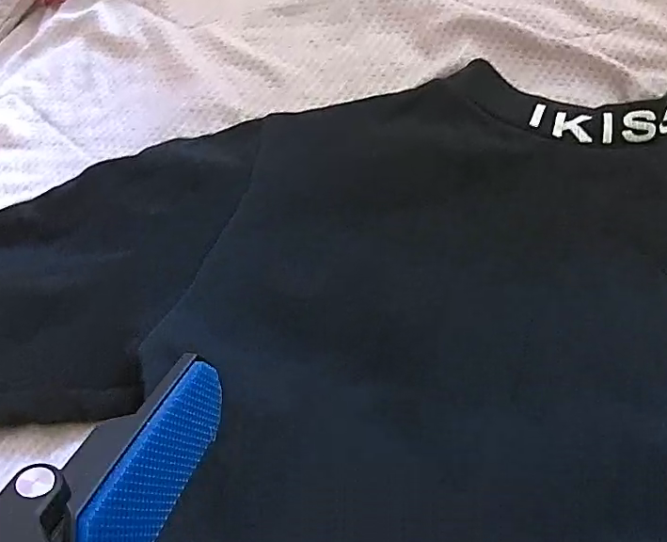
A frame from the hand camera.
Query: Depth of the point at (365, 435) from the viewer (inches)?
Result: Around 9.0 inches
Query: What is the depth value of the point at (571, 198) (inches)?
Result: Around 10.8 inches
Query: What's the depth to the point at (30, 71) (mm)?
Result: Around 365 millimeters
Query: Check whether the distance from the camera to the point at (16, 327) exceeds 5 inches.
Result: Yes
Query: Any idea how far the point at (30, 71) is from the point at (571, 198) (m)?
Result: Around 0.373 meters
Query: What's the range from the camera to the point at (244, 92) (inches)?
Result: Around 13.4 inches
